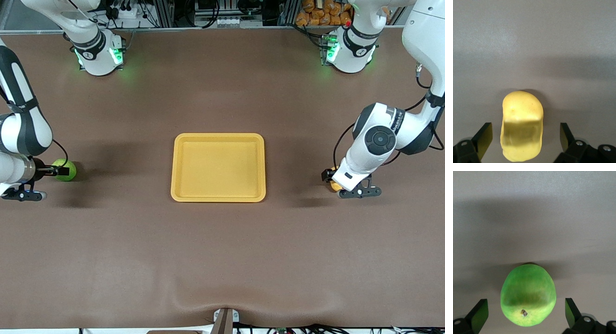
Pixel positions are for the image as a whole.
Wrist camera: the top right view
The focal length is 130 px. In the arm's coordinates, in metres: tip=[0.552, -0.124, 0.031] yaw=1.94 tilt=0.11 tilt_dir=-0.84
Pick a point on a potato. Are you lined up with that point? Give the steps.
Potato: at (522, 126)
Where the gripper would land: (526, 132)
Offset right in the image ≈ -0.002 m
Offset up in the image ≈ 0.015 m
Image right, in the arm's axes = (cos(yaw), sin(yaw)) = (cos(1.94), sin(1.94)) = (-0.361, 0.933)
Image up, in the arm's axes = (-sin(yaw), cos(yaw)) = (-0.933, -0.361)
Move = offset right · image right + offset up · image up = -0.002 · (-0.361, 0.933) + 0.015 · (-0.933, -0.361) = (-0.013, -0.007) m
Target = tip + move = (0.552, -0.124) + (-0.013, -0.007) = (0.539, -0.131) m
Distance to move = √((-0.013)² + (-0.007)²) = 0.015 m
Lined up (within 0.02 m)? 0.015 < 0.02, so yes
